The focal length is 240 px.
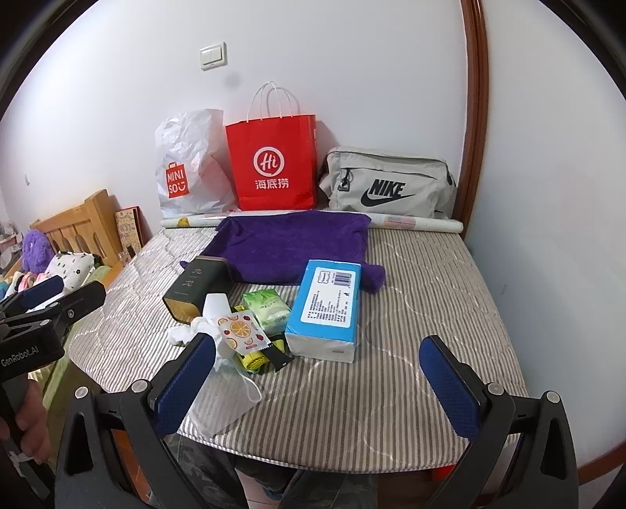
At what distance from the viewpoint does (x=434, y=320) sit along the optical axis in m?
0.374

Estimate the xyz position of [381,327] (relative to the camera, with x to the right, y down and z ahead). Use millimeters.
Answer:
(102, 97, 369)

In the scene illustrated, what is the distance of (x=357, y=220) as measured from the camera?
0.538m

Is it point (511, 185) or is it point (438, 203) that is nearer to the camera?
point (511, 185)

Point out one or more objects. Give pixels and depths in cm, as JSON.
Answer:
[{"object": "purple towel", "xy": [290, 245], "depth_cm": 54.5}, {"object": "blue tissue pack", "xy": [327, 307], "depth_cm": 32.4}]

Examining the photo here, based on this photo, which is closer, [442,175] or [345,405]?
[345,405]

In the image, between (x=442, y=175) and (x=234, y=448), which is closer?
(x=234, y=448)

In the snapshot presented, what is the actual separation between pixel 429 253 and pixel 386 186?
20.2 centimetres

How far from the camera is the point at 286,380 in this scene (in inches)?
11.84

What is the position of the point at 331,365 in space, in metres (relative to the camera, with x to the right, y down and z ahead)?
(0.019, 0.139, 0.318)

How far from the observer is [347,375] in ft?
0.998

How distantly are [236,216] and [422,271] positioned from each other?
476mm

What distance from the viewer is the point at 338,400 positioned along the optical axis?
0.911 feet

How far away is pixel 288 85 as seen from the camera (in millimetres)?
552

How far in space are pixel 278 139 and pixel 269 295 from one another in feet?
1.381

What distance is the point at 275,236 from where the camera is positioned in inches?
22.74

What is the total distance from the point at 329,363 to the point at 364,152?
51.2cm

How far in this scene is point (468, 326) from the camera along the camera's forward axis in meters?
0.354
